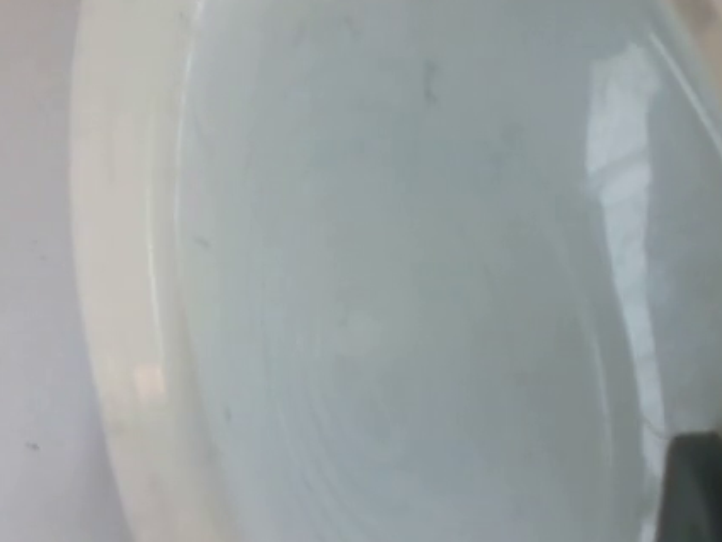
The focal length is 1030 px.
Any idea how far the spot at pixel [554, 254] is from the plate near [409, 322]?
About 3.3 cm.
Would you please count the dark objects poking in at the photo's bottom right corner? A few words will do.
Just one dark object.
How far is the plate near [409, 322] from me, looking through this camera?
About 18.9 cm.
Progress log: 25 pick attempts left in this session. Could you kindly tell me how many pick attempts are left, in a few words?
25 pick attempts
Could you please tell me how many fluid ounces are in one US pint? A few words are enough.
16 US fluid ounces
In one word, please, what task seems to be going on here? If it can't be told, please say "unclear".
Unclear
Give me the depth of the spot at pixel [74, 500].
About 41.4 cm.
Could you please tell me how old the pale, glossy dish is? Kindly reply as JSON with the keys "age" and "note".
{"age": null, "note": "I'm sorry, the dish's age can't be told from the photo."}
Which is nearer to us in this shot, the spot at pixel [0, 336] or the spot at pixel [244, 524]?
The spot at pixel [244, 524].
